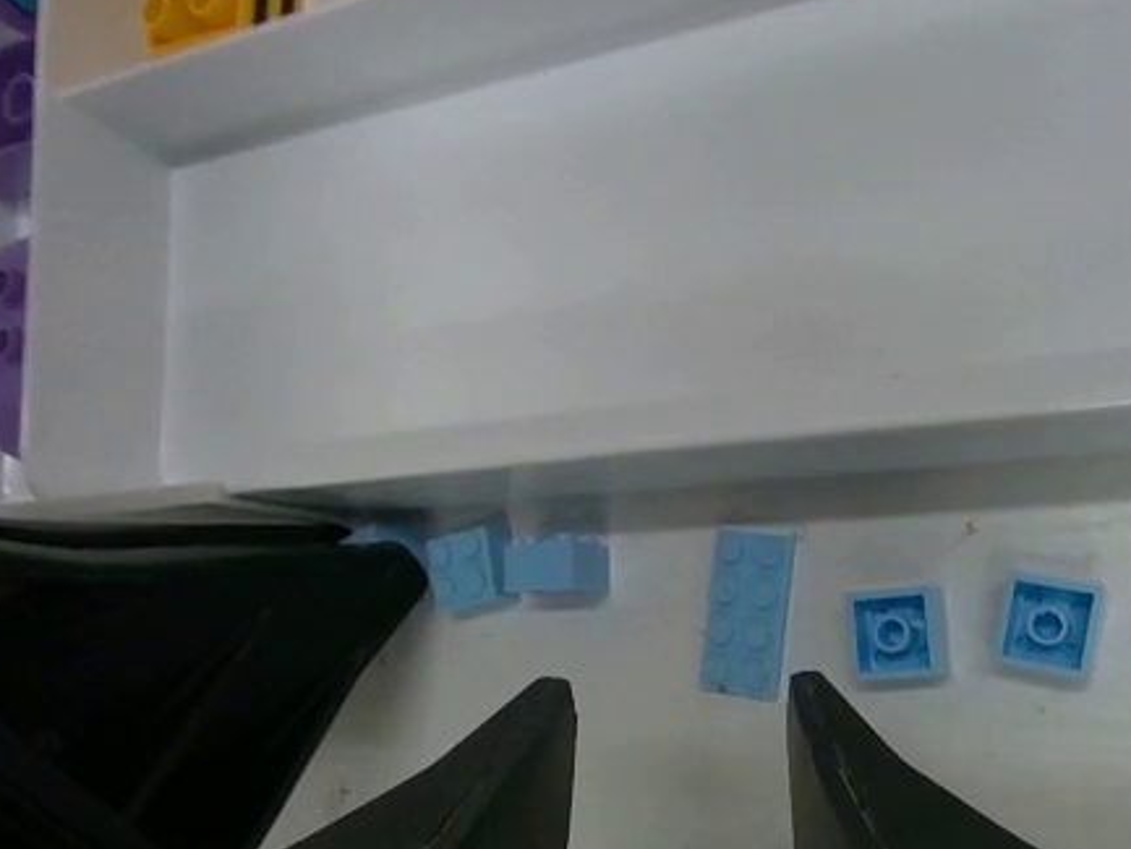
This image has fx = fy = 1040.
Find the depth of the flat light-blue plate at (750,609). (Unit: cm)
20.2 cm
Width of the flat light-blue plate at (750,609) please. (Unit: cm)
1.7 cm
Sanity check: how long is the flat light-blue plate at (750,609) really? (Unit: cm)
3.2 cm
